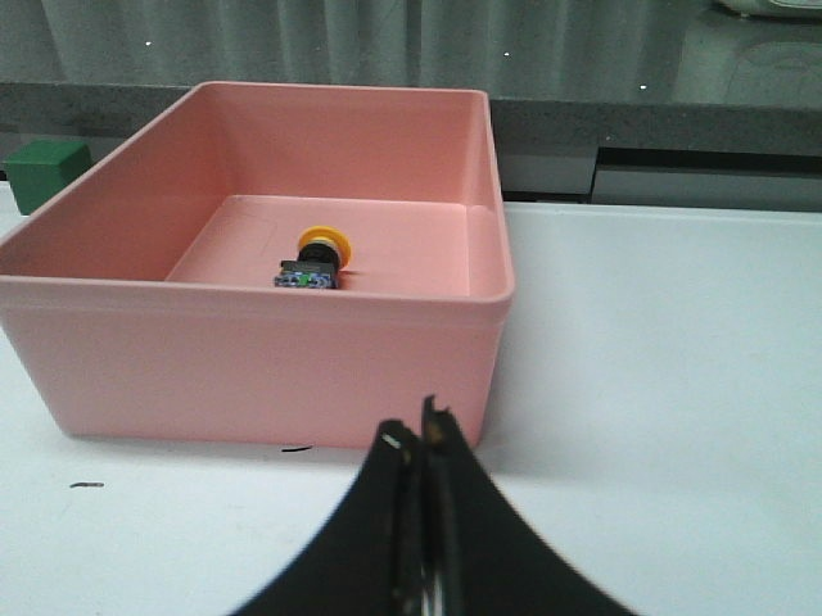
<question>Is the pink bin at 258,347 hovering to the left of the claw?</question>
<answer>yes</answer>
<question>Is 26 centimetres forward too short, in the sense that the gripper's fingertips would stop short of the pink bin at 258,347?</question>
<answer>no</answer>
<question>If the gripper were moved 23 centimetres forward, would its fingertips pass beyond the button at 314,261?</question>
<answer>no</answer>
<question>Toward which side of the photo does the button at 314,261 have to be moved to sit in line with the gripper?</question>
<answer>right</answer>
